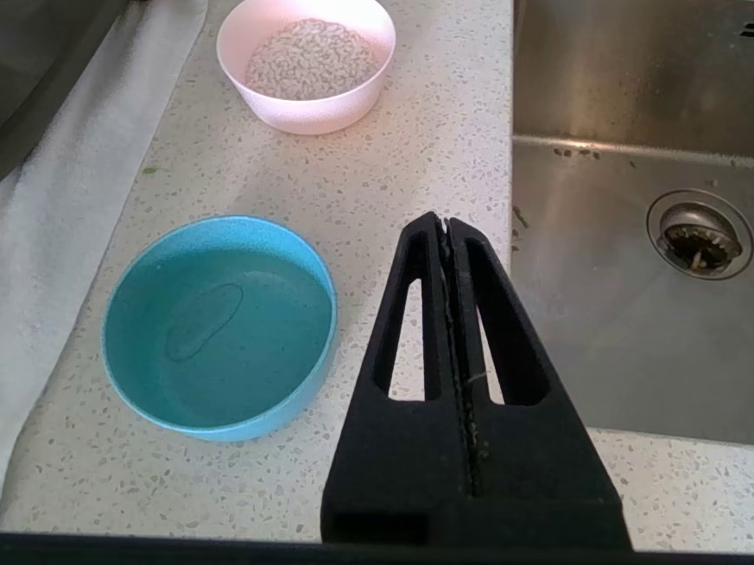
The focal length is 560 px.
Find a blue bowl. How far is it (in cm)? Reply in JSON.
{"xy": [221, 324], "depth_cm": 32.7}
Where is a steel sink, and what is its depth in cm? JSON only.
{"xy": [707, 204], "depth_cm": 51.8}
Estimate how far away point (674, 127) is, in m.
0.528
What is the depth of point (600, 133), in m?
0.544
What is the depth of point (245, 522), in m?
0.281
